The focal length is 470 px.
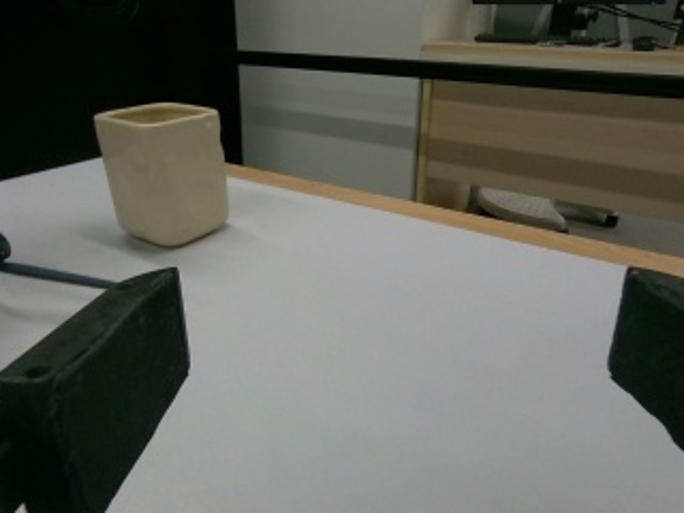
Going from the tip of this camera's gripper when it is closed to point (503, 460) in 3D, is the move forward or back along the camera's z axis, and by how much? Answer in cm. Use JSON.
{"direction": "forward", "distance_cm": 9.5}

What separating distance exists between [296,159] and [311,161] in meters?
0.07

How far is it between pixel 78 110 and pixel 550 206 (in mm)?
1689

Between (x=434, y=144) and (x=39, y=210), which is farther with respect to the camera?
(x=434, y=144)

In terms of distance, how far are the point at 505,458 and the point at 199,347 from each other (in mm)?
180

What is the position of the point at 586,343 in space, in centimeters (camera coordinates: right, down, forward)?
(15.4, 5.4, 28.5)

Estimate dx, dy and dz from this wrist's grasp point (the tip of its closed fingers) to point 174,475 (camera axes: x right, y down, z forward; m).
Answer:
(-0.085, 0.088, 0.091)

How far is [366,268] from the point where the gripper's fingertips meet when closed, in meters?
0.26

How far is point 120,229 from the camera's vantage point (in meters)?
0.45

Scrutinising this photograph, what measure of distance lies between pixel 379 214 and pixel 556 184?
1089 mm

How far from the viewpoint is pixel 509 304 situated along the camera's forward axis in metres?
0.33

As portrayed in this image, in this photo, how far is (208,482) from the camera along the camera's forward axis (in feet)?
0.66

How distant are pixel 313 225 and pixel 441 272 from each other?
143 mm

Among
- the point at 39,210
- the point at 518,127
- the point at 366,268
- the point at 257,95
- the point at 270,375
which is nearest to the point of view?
the point at 270,375

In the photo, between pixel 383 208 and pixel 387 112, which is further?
pixel 387 112

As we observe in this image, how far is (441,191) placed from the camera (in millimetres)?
1763

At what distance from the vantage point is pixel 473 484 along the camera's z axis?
0.647 feet

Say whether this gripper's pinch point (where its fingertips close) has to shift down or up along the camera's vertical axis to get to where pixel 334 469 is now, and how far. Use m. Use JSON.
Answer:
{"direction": "down", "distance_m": 0.087}

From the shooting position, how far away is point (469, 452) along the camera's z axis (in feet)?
0.70

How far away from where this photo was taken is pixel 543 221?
5.803ft

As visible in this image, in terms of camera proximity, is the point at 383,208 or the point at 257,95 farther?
the point at 257,95

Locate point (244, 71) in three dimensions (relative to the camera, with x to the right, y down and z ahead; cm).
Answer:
(-35.5, -68.0, 171.8)

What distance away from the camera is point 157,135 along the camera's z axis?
0.36 m

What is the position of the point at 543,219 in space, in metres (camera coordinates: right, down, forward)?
(0.782, -0.145, 1.767)

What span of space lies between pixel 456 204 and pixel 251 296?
1.74 m

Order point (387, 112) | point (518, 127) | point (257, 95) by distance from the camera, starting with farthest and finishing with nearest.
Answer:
1. point (257, 95)
2. point (387, 112)
3. point (518, 127)

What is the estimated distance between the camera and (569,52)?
1.18 m
